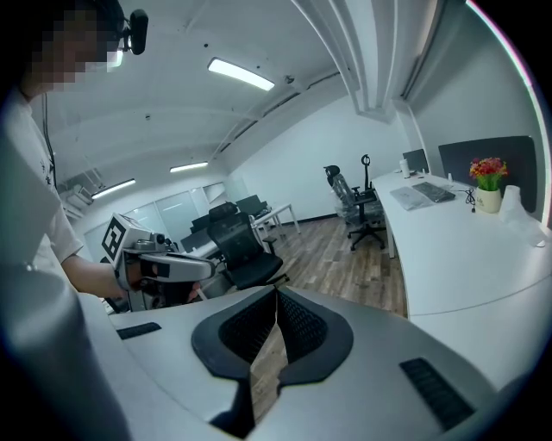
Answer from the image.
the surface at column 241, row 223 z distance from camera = 1517mm.
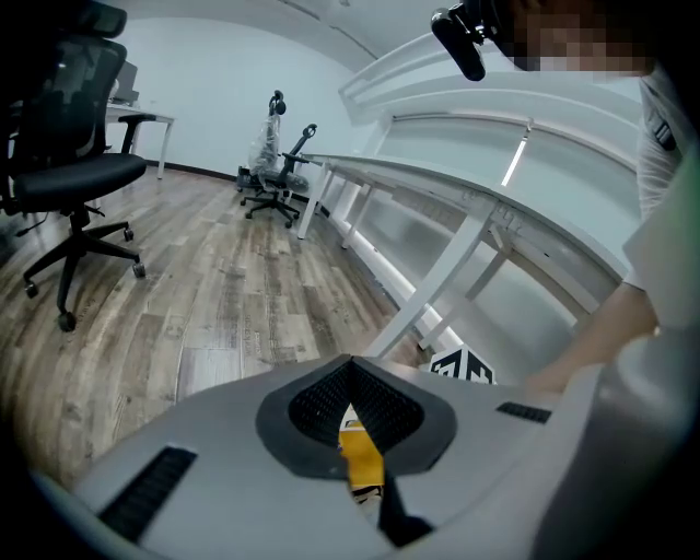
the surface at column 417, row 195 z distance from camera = 862mm.
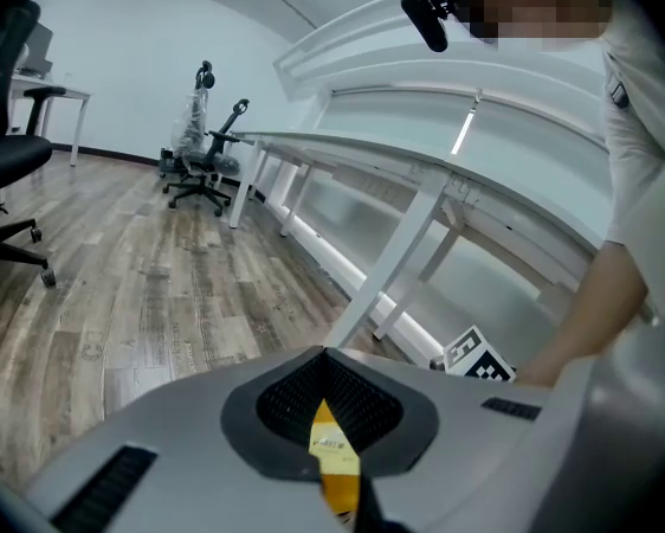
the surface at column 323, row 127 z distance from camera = 1879mm.
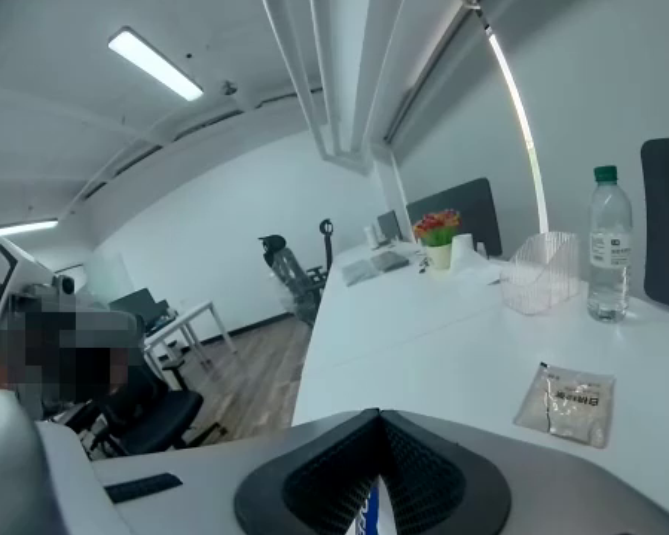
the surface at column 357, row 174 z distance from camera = 3138mm.
